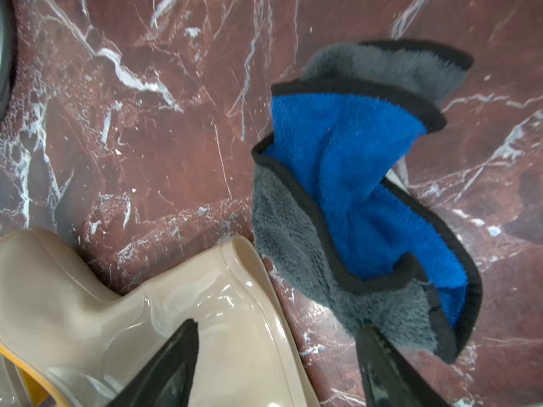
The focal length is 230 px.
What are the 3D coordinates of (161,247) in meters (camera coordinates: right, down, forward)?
(-0.116, 0.043, 0.244)

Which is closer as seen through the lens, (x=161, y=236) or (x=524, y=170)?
(x=524, y=170)

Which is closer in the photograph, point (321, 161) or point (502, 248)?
point (321, 161)

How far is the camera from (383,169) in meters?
0.123

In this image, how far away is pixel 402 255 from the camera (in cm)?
13.2

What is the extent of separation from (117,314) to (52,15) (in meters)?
0.299

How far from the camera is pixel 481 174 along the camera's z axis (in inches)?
5.35

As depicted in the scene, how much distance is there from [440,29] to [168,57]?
0.202m

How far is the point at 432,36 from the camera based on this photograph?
0.132 meters

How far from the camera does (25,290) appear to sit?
0.237 metres

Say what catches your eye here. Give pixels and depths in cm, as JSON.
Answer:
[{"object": "cloth", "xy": [353, 197], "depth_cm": 13.9}]

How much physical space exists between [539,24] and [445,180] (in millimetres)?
84

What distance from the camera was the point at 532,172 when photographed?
12.7 cm

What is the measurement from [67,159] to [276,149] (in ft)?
0.903

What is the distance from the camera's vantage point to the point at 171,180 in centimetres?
22.3

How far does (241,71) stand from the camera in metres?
0.178

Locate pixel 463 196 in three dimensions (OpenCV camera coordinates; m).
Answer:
(0.120, -0.004, 0.141)

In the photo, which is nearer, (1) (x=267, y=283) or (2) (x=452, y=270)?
(2) (x=452, y=270)
